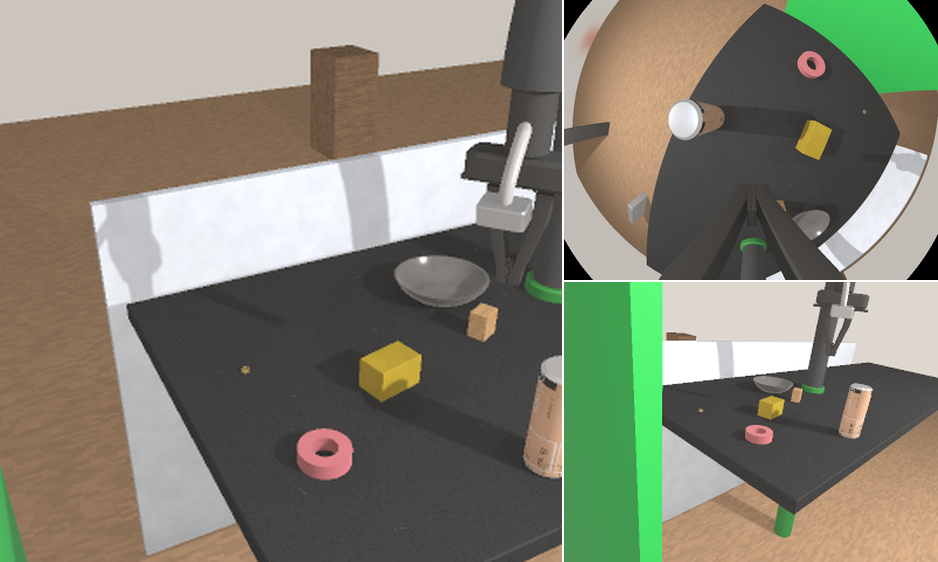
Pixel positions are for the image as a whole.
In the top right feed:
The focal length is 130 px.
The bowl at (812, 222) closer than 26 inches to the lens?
Yep
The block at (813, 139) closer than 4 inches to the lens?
Nope
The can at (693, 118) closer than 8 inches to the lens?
Yep
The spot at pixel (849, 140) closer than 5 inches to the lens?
Nope
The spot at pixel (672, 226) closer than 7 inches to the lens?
Nope
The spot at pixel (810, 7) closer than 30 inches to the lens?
Yep
